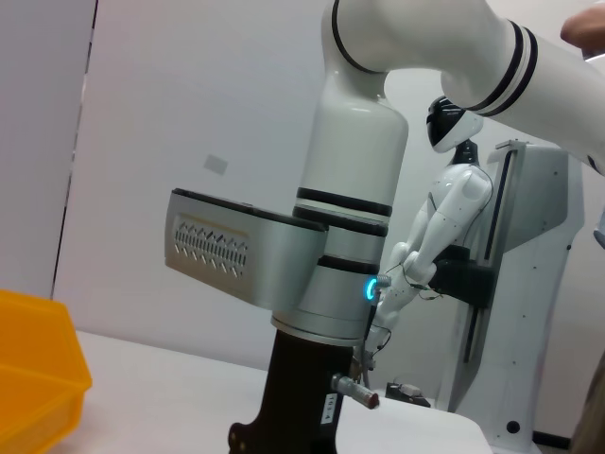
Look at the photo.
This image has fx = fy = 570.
depth to the point at (509,293) (feet): 7
